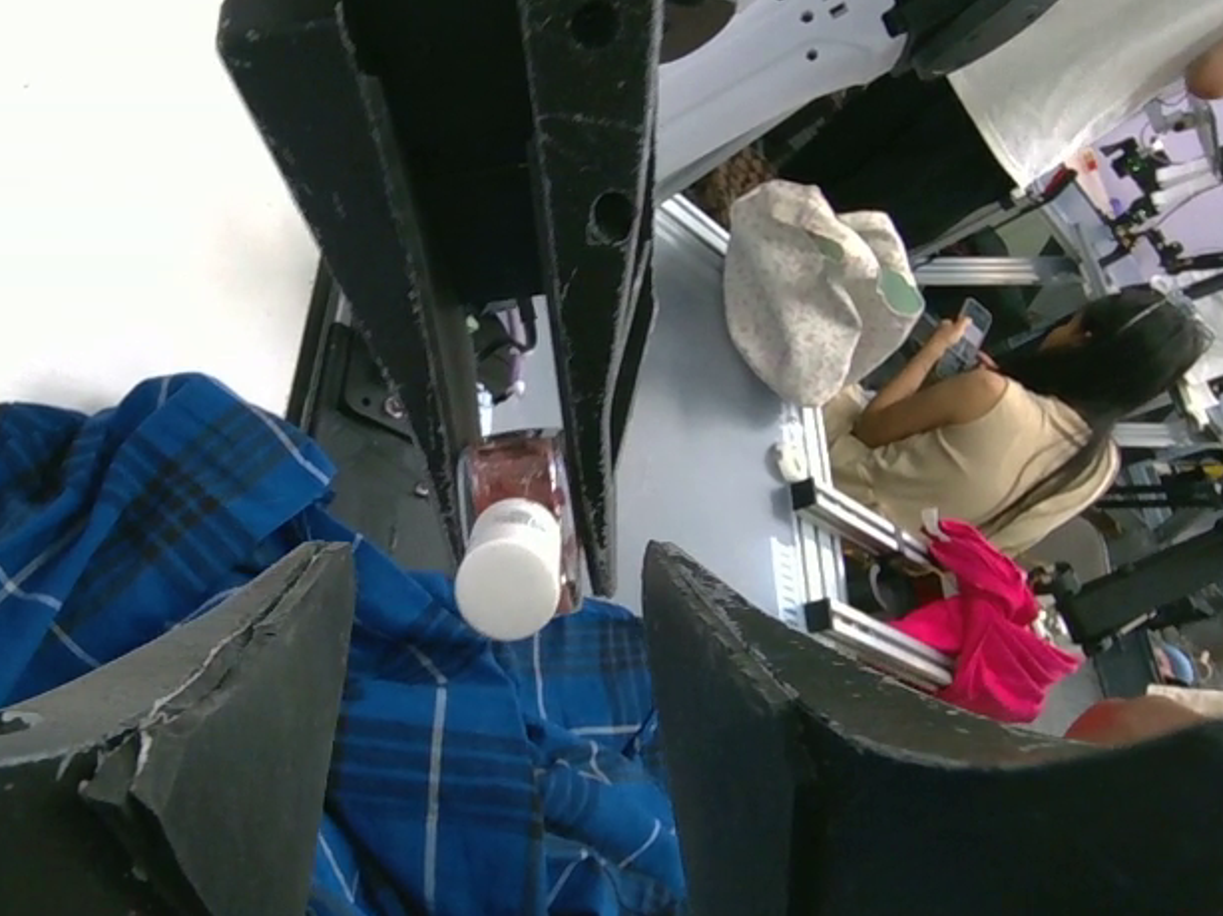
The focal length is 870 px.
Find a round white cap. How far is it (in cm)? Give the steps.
Pixel: (506, 574)
Edges: (507, 536), (507, 640)
Size in pixels = 640 - 536 = 104 px
True size ≈ 1.6 cm
Distance = focal length * true size / size in pixels = 870 * 1.6 / 104 = 13.4 cm
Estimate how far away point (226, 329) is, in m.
0.48
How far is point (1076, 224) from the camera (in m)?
2.73
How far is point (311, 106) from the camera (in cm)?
14.2
